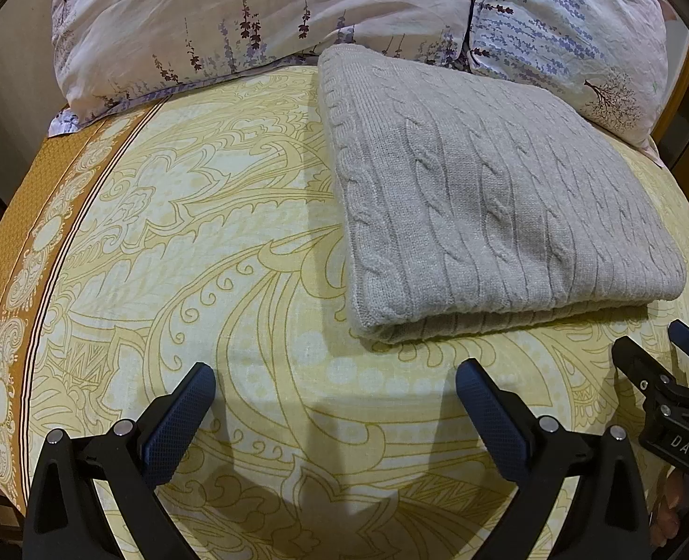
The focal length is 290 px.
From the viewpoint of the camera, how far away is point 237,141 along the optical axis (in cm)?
17.2

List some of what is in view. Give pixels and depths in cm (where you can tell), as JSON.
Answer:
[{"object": "grey cable-knit sweater", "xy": [488, 202]}, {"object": "yellow patterned bedspread", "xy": [224, 268], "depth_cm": 12.5}]

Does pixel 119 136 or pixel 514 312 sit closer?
pixel 514 312

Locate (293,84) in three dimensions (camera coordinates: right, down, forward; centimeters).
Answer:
(-4.2, -16.6, 20.3)

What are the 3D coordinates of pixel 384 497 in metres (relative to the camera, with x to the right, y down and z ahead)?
(0.015, 0.078, 0.083)

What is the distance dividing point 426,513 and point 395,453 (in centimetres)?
3.0

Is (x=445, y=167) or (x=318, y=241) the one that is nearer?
(x=445, y=167)

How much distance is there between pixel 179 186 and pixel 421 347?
16.2 cm

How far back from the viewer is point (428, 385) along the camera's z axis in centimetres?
10.4

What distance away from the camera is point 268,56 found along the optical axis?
0.635 ft

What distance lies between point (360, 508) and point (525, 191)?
14.2 centimetres

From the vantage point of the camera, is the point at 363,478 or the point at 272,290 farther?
the point at 272,290

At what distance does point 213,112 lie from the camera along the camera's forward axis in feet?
0.644

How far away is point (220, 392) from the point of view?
10.0cm

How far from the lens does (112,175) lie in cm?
16.1

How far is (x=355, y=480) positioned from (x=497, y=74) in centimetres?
35.5

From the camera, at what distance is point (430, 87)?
5.26 inches

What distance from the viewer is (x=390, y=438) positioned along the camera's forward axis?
9.4 centimetres
